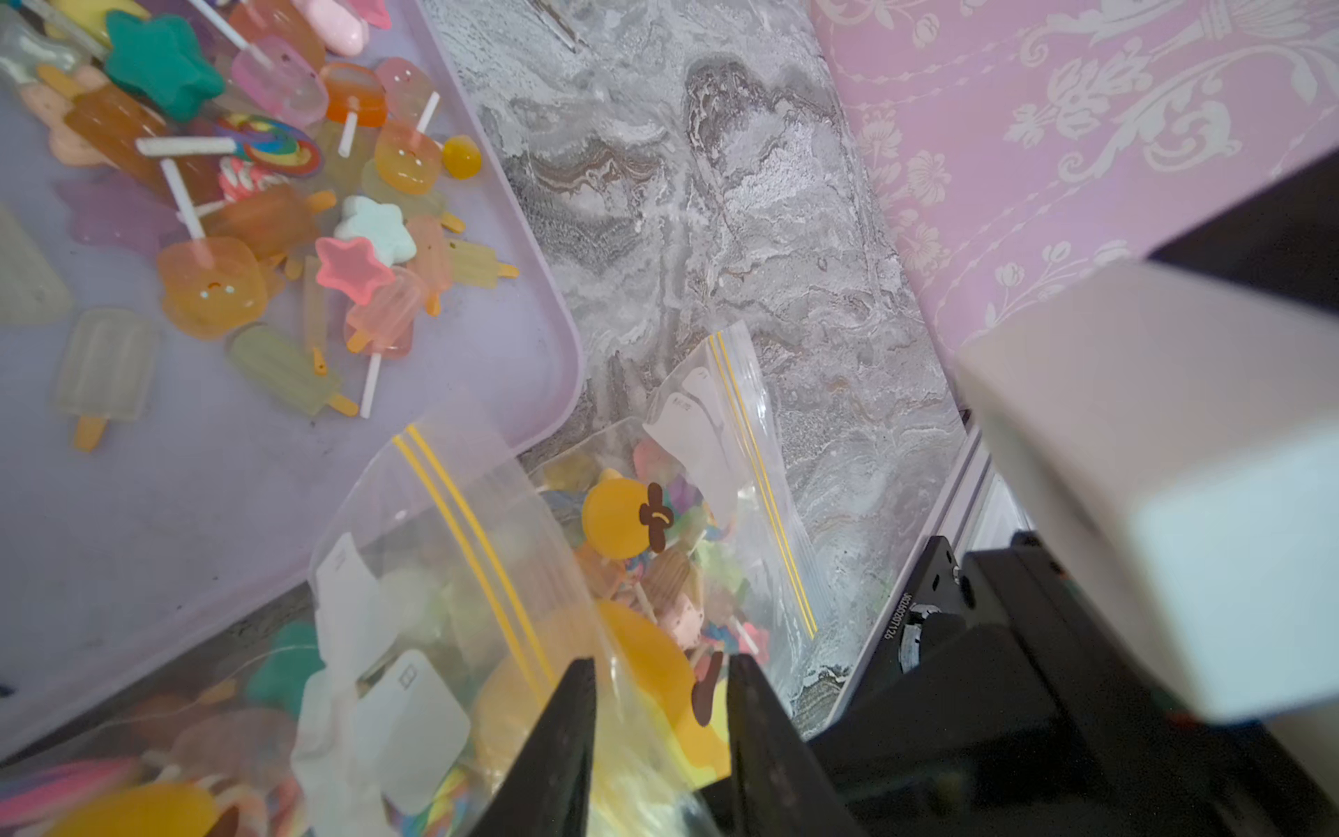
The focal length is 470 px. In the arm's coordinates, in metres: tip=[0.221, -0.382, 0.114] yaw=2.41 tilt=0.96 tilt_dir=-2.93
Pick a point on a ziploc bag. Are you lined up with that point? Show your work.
Ziploc bag: at (667, 498)
Going straight down, the gripper lands at: (489, 619)
Gap right in the image ~ 0.051 m
Gap up in the image ~ 0.040 m
Image right, in the arm's axes = (cos(yaw), sin(yaw)) = (cos(2.41), sin(2.41)) = (-0.744, 0.668)
Image up, in the arm's axes = (-sin(yaw), cos(yaw)) = (-0.668, -0.744)
Move = gap right * image right + gap up * image up = 0.051 * (-0.744, 0.668) + 0.040 * (-0.668, -0.744) = (-0.065, 0.004) m
New position = tip + move = (0.221, -0.382) + (-0.065, 0.004) = (0.156, -0.378) m
Distance to move = sqrt((-0.065)**2 + 0.004**2) = 0.065 m
Lined up (within 0.02 m)? 0.065 >= 0.02, so no
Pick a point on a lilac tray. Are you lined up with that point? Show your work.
Lilac tray: at (155, 536)
Going straight down, the gripper lands at: (489, 619)
Gap right in the image ~ -0.089 m
Gap up in the image ~ 0.027 m
Image right, in the arm's axes = (cos(yaw), sin(yaw)) = (cos(2.41), sin(2.41)) = (-0.744, 0.668)
Image up, in the arm's axes = (-sin(yaw), cos(yaw)) = (-0.668, -0.744)
Move = gap right * image right + gap up * image up = -0.089 * (-0.744, 0.668) + 0.027 * (-0.668, -0.744) = (0.048, -0.080) m
New position = tip + move = (0.221, -0.382) + (0.048, -0.080) = (0.269, -0.462) m
Distance to move = sqrt(0.048**2 + (-0.080)**2) = 0.093 m
Lined up (within 0.02 m)? 0.093 >= 0.02, so no
